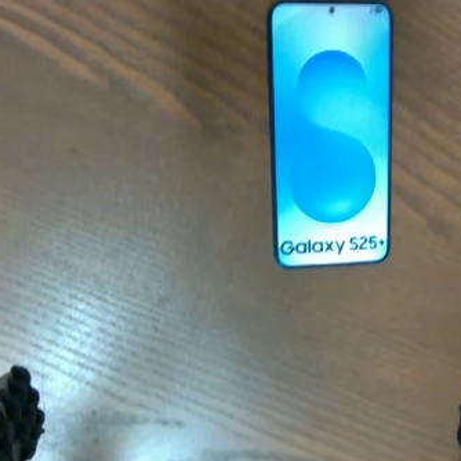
Shift the hand to face the phone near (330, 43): how much over and up or down? [inches] Digits only. Count right and up as positive.
[+1.8, +2.6]
